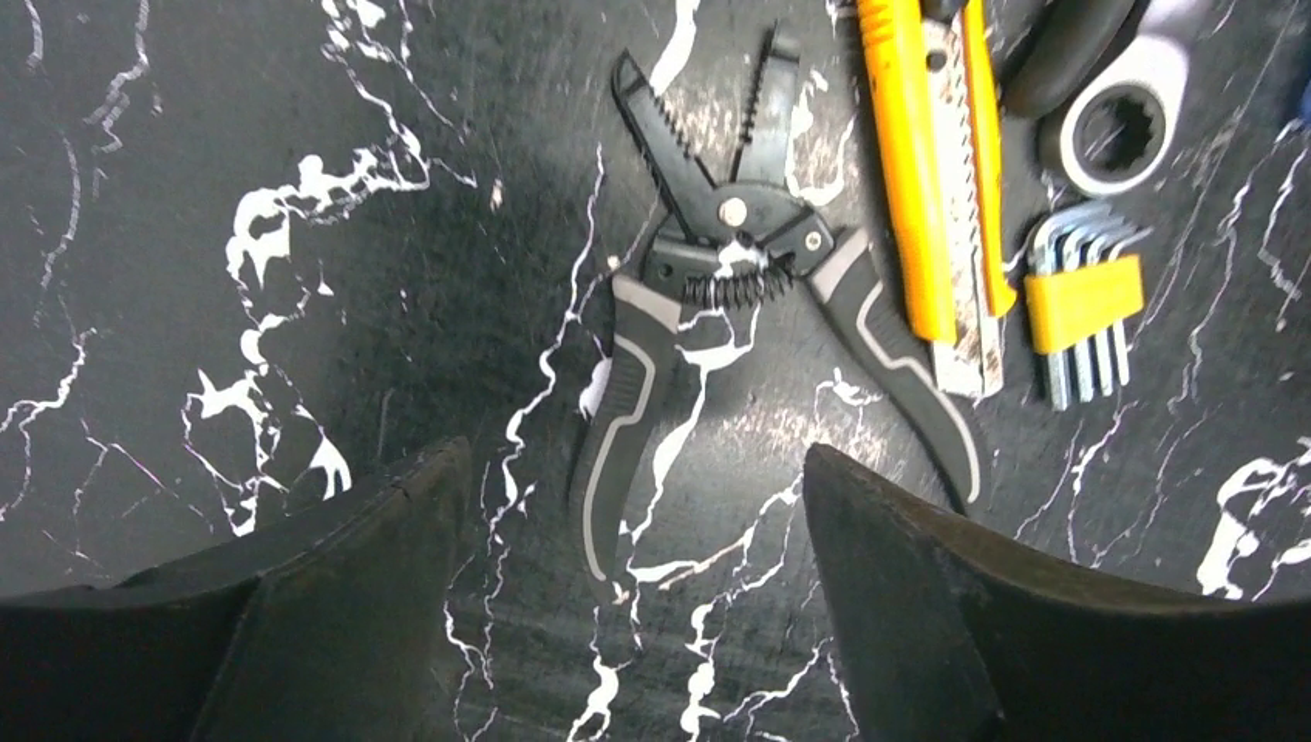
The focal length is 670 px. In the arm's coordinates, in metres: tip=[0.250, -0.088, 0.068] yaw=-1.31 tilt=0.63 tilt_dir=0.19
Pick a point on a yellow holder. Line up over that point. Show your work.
Yellow holder: at (1090, 297)
Spot straight below the gripper: (626, 393)
Gap right in the picture ≈ 0.135 m
Gap up in the picture ≈ 0.029 m
Picture right, in the arm's axes = (cos(yaw), sin(yaw)) = (cos(-1.31), sin(-1.31)) = (0.258, -0.966)
Picture up, in the arm's axes = (-sin(yaw), cos(yaw)) = (0.966, 0.258)
Move = gap right × picture right + gap up × picture up = 0.135 × (0.258, -0.966) + 0.029 × (0.966, 0.258) = (0.063, -0.123) m
Target = tip + move = (0.250, -0.088) + (0.063, -0.123) = (0.313, -0.211) m
Distance to move = √(0.063² + (-0.123)²) = 0.138 m
Lined up before moving (within 0.02 m)? 0.138 ≥ 0.02, so no
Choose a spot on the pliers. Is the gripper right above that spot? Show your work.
Pliers: at (744, 209)
Spot straight below the gripper: (626, 393)
Gap right in the picture ≈ 0.032 m
Gap up in the picture ≈ 0.054 m
Picture right, in the arm's axes = (cos(yaw), sin(yaw)) = (cos(-1.31), sin(-1.31)) = (0.258, -0.966)
Picture up, in the arm's axes = (-sin(yaw), cos(yaw)) = (0.966, 0.258)
Move = gap right × picture right + gap up × picture up = 0.032 × (0.258, -0.966) + 0.054 × (0.966, 0.258) = (0.060, -0.017) m
Target = tip + move = (0.250, -0.088) + (0.060, -0.017) = (0.310, -0.105) m
Distance to move = √(0.060² + (-0.017)²) = 0.062 m
Lined up (within 0.02 m)? 0.062 ≥ 0.02, so no
